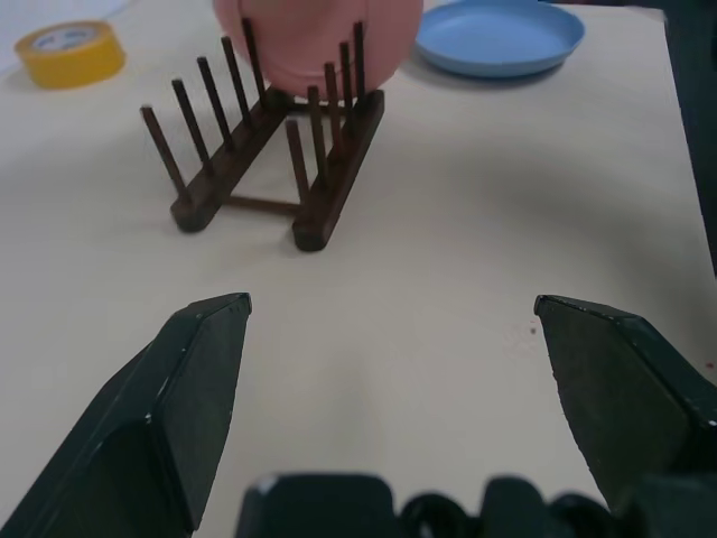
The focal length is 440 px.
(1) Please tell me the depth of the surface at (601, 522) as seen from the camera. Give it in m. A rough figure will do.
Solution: 0.05 m
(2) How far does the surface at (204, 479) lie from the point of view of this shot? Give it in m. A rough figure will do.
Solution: 0.07 m
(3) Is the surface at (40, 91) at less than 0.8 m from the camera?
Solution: yes
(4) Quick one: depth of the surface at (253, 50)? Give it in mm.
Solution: 345 mm
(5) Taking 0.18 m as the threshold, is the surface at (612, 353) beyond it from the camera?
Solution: no
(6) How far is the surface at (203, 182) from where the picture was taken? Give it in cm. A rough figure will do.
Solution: 33 cm
